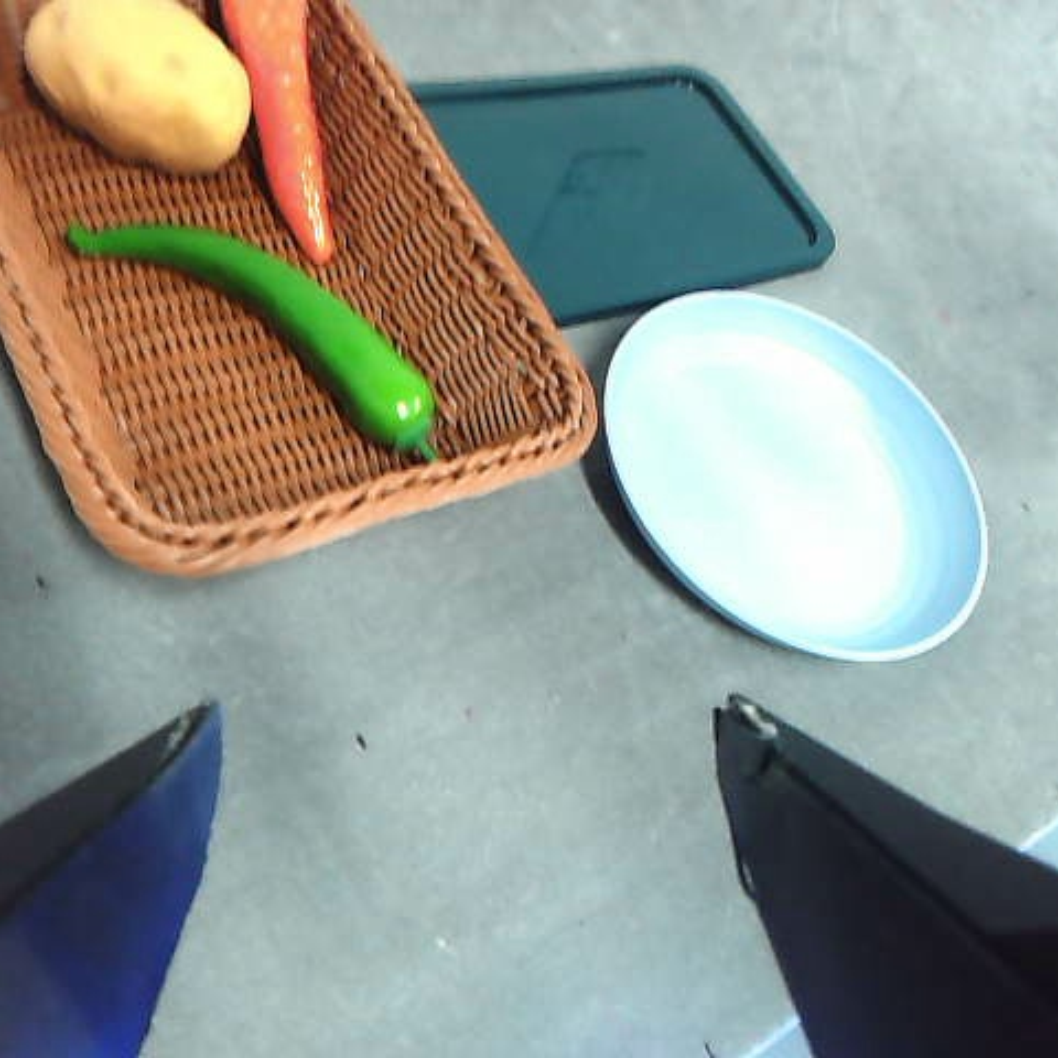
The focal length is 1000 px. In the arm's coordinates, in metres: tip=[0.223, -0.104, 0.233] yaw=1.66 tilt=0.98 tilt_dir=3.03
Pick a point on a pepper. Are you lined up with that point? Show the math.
Pepper: at (270, 305)
Where the gripper would land if it went straight down: (266, 1032)
Offset right in the picture ≈ -0.033 m
Offset up in the picture ≈ 0.249 m
Picture right, in the arm's axes = (cos(yaw), sin(yaw)) = (cos(1.66), sin(1.66)) = (-0.089, 0.996)
Picture up, in the arm's axes = (-sin(yaw), cos(yaw)) = (-0.996, -0.089)
Move = offset right × picture right + offset up × picture up = -0.033 × (-0.089, 0.996) + 0.249 × (-0.996, -0.089) = (-0.245, -0.055) m
New position = tip + move = (0.223, -0.104) + (-0.245, -0.055) = (-0.022, -0.159) m
Distance to move = √((-0.245)² + (-0.055)²) = 0.251 m
Lined up (within 0.02 m)? 0.251 ≥ 0.02, so no
